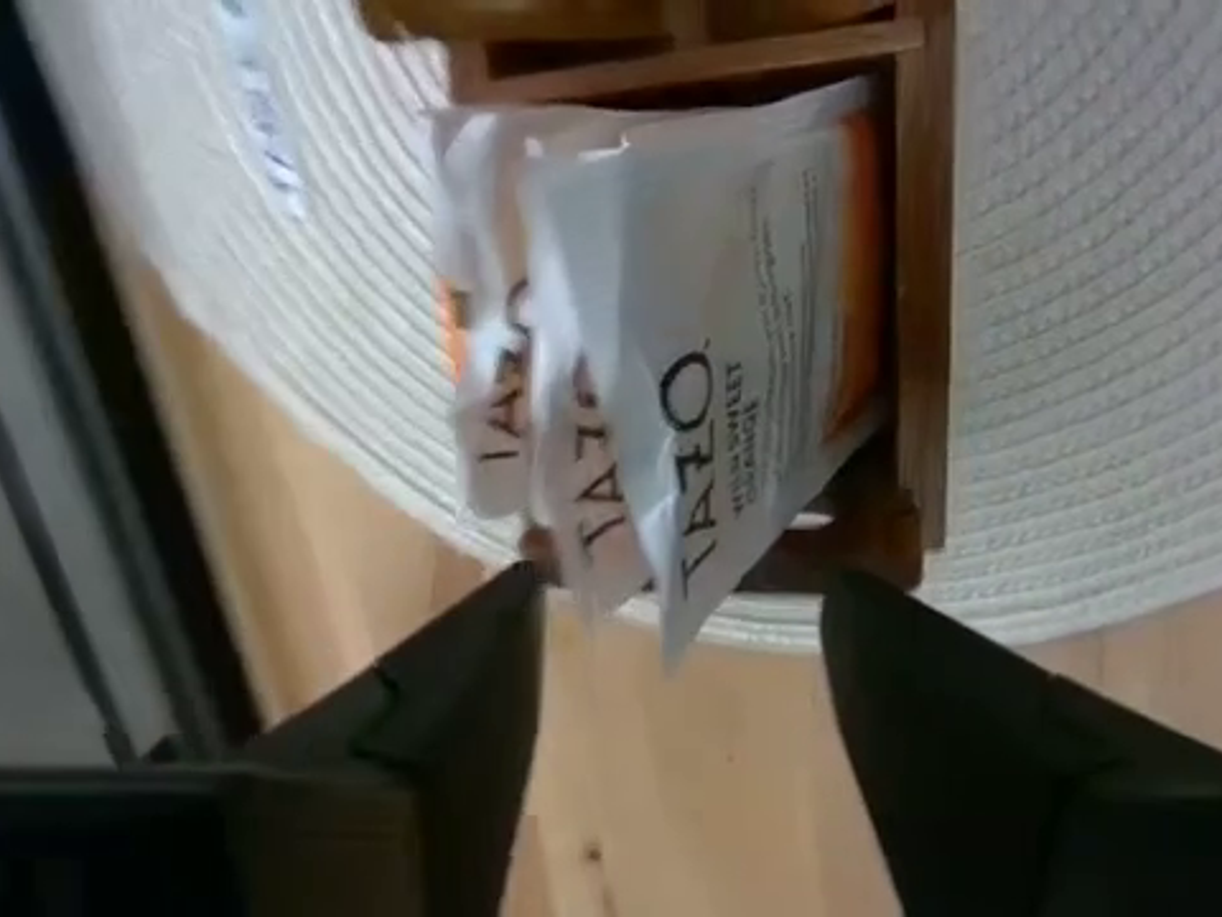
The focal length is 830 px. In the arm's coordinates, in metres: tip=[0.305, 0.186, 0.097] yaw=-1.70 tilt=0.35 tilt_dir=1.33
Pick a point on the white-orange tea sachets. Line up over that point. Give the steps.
White-orange tea sachets: at (658, 357)
Spot straight below the gripper: (701, 611)
Offset right in the picture ≈ -0.004 m
Offset up in the picture ≈ 0.034 m
Picture right, in the arm's axes = (cos(yaw), sin(yaw)) = (cos(-1.70), sin(-1.70)) = (-0.129, -0.992)
Picture up, in the arm's axes = (-sin(yaw), cos(yaw)) = (0.992, -0.129)
Move = offset right × picture right + offset up × picture up = -0.004 × (-0.129, -0.992) + 0.034 × (0.992, -0.129) = (0.034, 0.000) m
Goal = tip + move = (0.305, 0.186) + (0.034, 0.000) = (0.339, 0.186) m
Length of the move = √(0.034² + 0.000²) = 0.034 m
Already lined up (within 0.02 m)? 0.034 ≥ 0.02, so no
